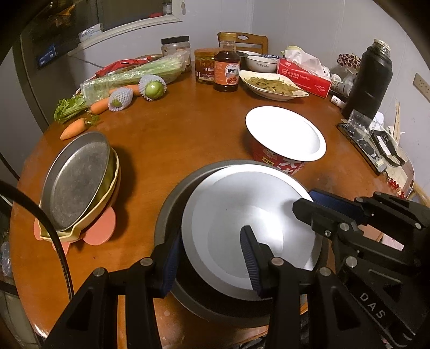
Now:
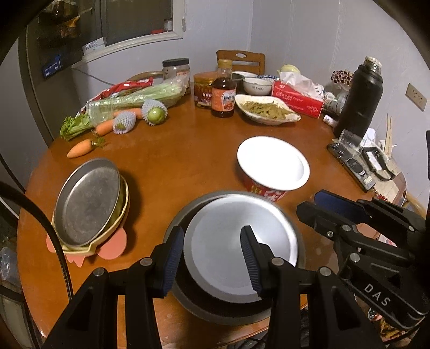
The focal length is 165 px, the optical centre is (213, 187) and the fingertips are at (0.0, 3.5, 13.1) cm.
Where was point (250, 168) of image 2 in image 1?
[260, 136]
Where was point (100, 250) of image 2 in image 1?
[86, 235]
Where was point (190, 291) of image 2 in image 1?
[190, 287]
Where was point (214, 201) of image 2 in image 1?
[216, 173]
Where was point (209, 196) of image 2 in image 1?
[210, 168]
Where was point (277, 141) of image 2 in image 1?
[288, 111]
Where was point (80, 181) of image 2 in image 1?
[70, 160]
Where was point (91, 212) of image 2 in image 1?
[78, 192]
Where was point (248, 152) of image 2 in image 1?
[258, 120]
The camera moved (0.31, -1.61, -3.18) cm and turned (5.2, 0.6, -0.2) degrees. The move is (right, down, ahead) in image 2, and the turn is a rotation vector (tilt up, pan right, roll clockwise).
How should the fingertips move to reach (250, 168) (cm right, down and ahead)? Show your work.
In image 1: (260, 136)
Lens distortion: too large to triangulate
Depth by eye ≈ 21.1 cm
Right of the camera = (x − centre x) × depth / focal length = (250 − 213) × 21.1 / 165 = 4.7 cm
Down from the camera = (y − centre y) × depth / focal length = (168 − 187) × 21.1 / 165 = -2.4 cm
Offset = (right, down, depth) − fingertips = (4.7, -2.4, 21.1) − (0.0, 3.5, 13.1) = (4.7, -5.9, 8.0) cm
Between the fingers? no
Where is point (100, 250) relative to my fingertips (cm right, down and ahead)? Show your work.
In image 1: (86, 235)
Lens distortion: too large to triangulate
Depth by eye ≈ 15.1 cm
Right of the camera ≈ -13.3 cm
Down from the camera ≈ 7.5 cm
Offset = (right, down, depth) − fingertips = (-13.3, 7.5, 15.1) − (0.0, 3.5, 13.1) = (-13.3, 4.0, 2.0) cm
Between the fingers? no
